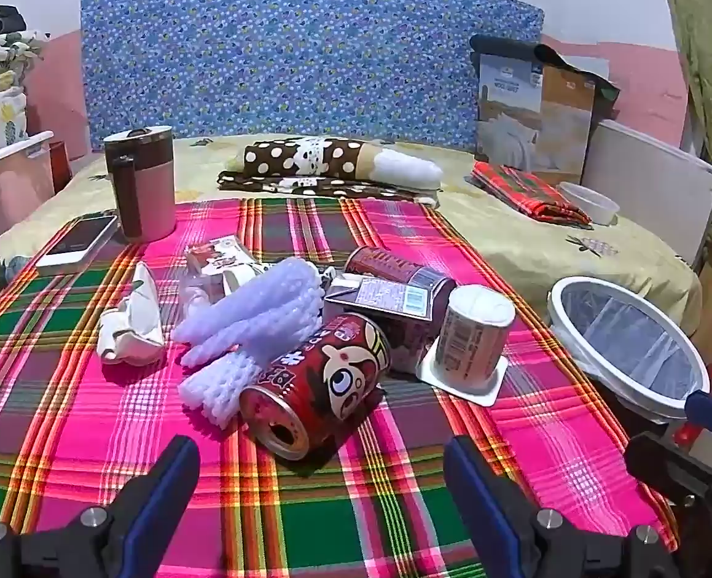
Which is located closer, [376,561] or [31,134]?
[376,561]

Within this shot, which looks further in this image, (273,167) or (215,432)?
(273,167)

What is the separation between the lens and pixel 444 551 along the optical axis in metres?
0.150

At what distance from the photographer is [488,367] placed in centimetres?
23.8

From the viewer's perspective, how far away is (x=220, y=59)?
1.188 metres

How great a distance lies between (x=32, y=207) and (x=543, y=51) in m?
1.654

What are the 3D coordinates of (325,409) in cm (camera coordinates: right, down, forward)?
(-1.4, 5.9, 17.9)

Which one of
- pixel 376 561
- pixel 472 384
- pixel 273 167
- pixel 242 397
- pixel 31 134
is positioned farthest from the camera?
pixel 31 134

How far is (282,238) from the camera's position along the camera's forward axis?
439 millimetres

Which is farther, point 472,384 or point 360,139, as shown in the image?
point 360,139

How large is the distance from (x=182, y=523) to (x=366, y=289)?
18.2 cm

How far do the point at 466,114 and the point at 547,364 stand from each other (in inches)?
58.76

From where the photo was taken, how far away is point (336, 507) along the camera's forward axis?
16.7cm

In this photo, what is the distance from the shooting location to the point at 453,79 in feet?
4.584

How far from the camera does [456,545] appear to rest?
0.153 metres

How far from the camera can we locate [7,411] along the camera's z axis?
0.171 meters

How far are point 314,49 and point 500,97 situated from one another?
0.723 meters

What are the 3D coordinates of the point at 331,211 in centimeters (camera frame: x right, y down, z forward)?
(-3.3, -10.8, 51.9)

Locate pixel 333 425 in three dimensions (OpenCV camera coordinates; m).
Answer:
(-0.011, 0.070, 0.185)

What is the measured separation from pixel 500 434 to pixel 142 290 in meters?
0.269

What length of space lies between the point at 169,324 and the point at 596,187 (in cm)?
158.5

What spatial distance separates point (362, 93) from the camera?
54.11 inches

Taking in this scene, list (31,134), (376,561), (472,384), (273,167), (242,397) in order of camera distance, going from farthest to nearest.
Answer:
1. (31,134)
2. (273,167)
3. (472,384)
4. (242,397)
5. (376,561)
